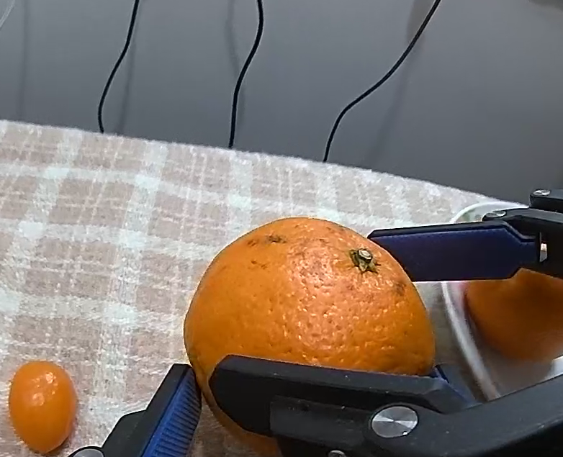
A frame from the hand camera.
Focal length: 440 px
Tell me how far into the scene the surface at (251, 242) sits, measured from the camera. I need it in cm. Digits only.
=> 11.7
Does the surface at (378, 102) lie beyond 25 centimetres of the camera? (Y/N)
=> Y
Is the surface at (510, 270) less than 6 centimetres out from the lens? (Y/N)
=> N
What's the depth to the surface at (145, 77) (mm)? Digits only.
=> 401
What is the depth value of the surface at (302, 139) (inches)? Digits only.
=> 18.7
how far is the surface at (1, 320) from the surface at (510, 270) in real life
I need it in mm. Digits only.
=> 182
